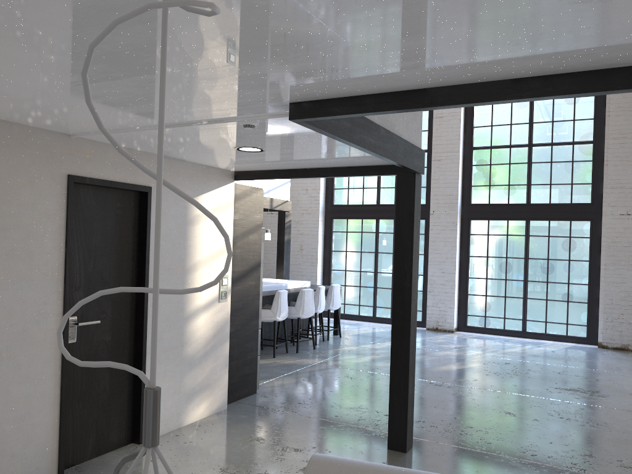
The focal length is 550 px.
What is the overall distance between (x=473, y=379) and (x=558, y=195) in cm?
484

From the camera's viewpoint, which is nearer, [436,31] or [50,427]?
[436,31]

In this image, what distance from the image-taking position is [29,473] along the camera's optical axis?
347cm

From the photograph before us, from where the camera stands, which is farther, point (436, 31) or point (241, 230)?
point (241, 230)

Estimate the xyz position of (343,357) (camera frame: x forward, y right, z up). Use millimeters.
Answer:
(7906, 397, -1612)

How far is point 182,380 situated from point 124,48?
11.0ft

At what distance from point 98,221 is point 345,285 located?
843 centimetres

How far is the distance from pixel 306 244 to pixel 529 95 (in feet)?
33.1

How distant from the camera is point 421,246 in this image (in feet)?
36.8

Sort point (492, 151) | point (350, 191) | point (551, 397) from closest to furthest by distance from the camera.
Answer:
1. point (551, 397)
2. point (492, 151)
3. point (350, 191)

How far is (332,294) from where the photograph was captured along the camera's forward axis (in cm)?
929

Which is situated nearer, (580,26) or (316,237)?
(580,26)

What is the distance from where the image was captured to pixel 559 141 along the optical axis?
395 inches

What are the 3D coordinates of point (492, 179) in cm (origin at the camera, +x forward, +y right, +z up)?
(1059, 341, 128)

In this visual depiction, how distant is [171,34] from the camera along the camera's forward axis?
1.81 m

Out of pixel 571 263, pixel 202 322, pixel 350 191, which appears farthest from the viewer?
pixel 350 191

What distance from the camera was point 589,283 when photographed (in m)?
9.71

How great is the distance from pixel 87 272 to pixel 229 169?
1740 mm

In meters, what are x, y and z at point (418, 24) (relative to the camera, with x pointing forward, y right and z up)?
(1.67, 0.31, 0.67)

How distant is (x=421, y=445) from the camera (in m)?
4.45

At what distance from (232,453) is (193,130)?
2.42 metres

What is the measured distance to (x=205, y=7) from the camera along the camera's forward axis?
371 mm

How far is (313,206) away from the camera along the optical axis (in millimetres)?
12063
